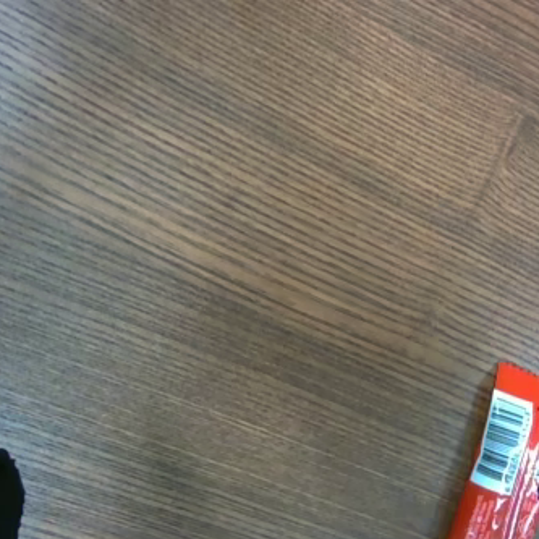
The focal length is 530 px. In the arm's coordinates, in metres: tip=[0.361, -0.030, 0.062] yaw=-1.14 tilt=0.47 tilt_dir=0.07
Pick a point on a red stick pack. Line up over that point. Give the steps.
Red stick pack: pixel (536, 405)
Going straight down, the gripper lands at: (241, 393)
Error right in the image ≈ 0.103 m
Error up in the image ≈ -0.006 m
Image right, in the arm's axes = (cos(yaw), sin(yaw)) = (cos(-1.14), sin(-1.14)) = (0.418, -0.909)
Image up, in the arm's axes = (-sin(yaw), cos(yaw)) = (0.909, 0.418)
Move = error right × image right + error up × image up = 0.103 × (0.418, -0.909) + (-0.006) × (0.909, 0.418) = (0.038, -0.096) m
Target = tip + move = (0.361, -0.030) + (0.038, -0.096) = (0.399, -0.126) m
Distance to move = √(0.038² + (-0.096)²) = 0.103 m
Lined up already (within 0.02 m)? 0.103 ≥ 0.02, so no
